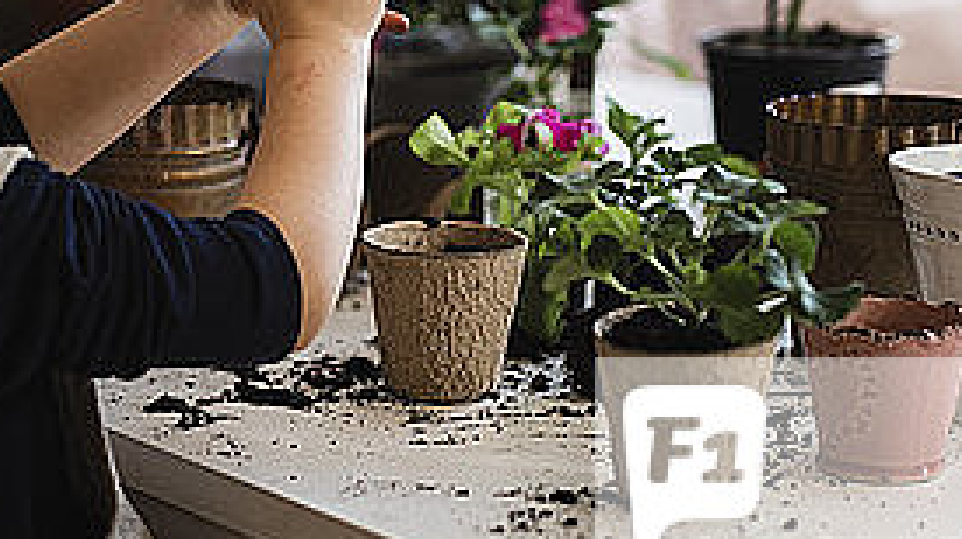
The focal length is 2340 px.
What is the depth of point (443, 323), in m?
1.23
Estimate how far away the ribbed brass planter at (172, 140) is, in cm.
139.9
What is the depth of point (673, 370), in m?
1.07
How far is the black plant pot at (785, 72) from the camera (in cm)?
156.5
